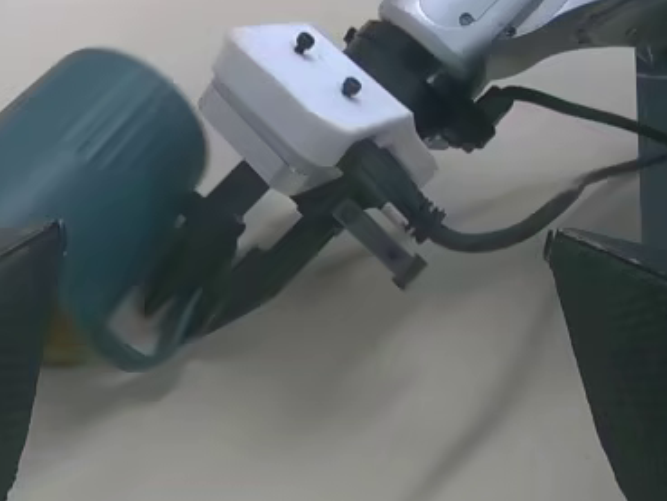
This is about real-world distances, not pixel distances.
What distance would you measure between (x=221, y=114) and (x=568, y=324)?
0.490 feet

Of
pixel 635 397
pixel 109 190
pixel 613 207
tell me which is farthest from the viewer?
pixel 613 207

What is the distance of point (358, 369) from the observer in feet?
0.938

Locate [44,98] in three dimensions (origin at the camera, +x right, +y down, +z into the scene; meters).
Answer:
(-0.103, -0.054, 0.242)

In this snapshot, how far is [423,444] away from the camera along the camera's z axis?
27.3cm

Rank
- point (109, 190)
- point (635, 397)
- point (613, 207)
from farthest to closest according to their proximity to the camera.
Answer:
point (613, 207), point (109, 190), point (635, 397)

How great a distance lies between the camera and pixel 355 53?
249mm

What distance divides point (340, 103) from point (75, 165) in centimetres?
9.0

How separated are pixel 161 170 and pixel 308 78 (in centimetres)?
6.7

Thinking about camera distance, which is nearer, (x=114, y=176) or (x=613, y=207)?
(x=114, y=176)

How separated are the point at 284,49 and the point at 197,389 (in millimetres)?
134

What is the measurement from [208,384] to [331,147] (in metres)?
0.116

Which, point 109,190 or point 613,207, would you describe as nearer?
point 109,190

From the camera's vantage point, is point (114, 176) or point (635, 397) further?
point (114, 176)

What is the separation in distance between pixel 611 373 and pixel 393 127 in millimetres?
141

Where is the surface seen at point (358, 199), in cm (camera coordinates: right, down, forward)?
(0.8, -1.7, 23.5)

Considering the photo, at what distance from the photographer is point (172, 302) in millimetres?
258

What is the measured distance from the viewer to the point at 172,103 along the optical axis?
253 mm

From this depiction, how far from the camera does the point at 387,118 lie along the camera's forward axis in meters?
0.218

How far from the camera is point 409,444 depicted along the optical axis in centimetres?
27.2

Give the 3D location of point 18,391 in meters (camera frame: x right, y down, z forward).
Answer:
(-0.037, 0.016, 0.081)

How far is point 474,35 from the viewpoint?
0.788 ft

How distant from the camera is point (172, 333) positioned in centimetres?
25.9
